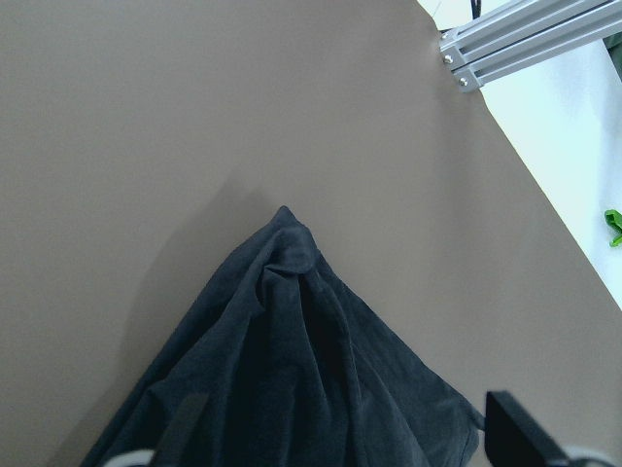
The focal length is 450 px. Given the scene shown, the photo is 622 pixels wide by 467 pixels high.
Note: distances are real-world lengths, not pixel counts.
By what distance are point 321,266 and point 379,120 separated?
170 mm

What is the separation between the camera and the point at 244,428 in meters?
0.292

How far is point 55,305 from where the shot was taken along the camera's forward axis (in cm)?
24.7

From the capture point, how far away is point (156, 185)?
0.970ft

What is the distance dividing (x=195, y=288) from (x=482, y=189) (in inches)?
15.41

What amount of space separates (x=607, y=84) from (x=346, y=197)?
1.097 metres

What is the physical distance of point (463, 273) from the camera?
1.630 ft

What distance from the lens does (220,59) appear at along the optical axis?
0.343 m

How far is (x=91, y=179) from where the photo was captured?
0.271 meters

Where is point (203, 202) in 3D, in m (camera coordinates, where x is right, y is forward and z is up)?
(-0.075, 0.315, 0.023)

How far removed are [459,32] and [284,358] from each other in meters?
0.405

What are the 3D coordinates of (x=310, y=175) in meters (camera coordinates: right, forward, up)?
(-0.001, 0.381, 0.051)

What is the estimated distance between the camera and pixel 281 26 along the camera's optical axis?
38.4 cm

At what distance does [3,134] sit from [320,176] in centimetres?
22.6

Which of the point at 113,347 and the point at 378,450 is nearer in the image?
the point at 113,347

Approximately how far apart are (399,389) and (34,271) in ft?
0.973

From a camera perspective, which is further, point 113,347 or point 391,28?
point 391,28

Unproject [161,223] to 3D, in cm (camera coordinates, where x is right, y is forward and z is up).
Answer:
(-9.7, 29.3, 0.8)

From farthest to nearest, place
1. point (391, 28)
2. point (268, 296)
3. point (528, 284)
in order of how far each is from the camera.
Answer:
point (528, 284)
point (391, 28)
point (268, 296)

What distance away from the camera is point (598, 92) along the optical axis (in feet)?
3.547

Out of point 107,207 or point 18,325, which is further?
point 107,207

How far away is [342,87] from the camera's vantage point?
1.381ft

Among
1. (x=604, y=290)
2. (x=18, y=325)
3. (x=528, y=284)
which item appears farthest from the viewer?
(x=604, y=290)
